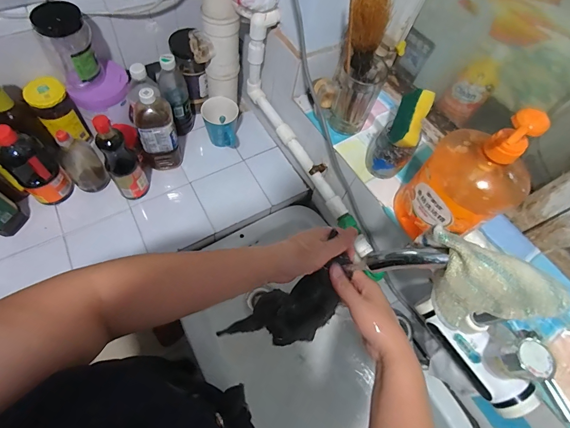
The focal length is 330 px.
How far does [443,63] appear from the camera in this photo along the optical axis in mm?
632

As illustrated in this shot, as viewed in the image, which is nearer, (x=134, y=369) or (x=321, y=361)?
(x=134, y=369)

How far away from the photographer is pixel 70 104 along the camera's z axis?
0.654 m

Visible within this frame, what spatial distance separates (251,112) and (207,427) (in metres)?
0.734

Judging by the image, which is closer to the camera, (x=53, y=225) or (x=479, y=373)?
(x=479, y=373)

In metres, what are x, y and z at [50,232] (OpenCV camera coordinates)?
(-0.518, 0.039, 0.673)

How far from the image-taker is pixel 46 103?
2.013ft

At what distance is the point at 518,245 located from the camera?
1.899 ft

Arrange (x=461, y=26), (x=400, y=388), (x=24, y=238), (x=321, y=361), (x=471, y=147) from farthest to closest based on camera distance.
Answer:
(x=321, y=361)
(x=24, y=238)
(x=461, y=26)
(x=471, y=147)
(x=400, y=388)

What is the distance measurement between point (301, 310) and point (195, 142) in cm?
54.6

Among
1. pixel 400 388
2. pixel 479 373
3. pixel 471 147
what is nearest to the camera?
pixel 400 388

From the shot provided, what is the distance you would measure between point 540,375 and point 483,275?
0.694 ft

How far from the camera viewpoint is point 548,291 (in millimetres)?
344

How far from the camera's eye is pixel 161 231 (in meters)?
0.711

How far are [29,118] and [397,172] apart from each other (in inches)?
30.04

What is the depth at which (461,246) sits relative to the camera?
0.321 meters

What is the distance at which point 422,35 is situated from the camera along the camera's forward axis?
0.608 m

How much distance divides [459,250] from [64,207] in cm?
76.7

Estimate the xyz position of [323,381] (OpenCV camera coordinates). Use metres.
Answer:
(0.085, 0.394, 0.827)

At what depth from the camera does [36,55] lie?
596 millimetres

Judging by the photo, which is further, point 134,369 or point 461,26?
point 461,26

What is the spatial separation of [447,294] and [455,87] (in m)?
0.450

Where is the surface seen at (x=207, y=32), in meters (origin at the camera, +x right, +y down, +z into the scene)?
(-0.160, -0.373, 0.625)
